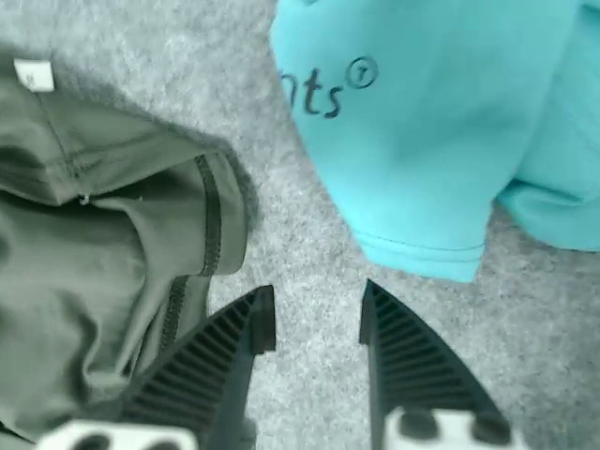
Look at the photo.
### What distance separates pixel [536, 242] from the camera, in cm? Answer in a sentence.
The estimated depth of pixel [536, 242] from the camera is 19.3 centimeters.

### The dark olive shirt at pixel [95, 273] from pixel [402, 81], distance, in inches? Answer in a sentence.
The direct distance between the dark olive shirt at pixel [95, 273] and pixel [402, 81] works out to 5.6 inches.

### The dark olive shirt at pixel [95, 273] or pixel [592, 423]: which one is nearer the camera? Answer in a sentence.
Checking the dark olive shirt at pixel [95, 273] against pixel [592, 423], the one with less depth is the dark olive shirt at pixel [95, 273].

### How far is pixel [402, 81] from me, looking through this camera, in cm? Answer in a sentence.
From the viewpoint of this photo, pixel [402, 81] is 15.3 centimeters away.

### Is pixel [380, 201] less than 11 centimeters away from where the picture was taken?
no

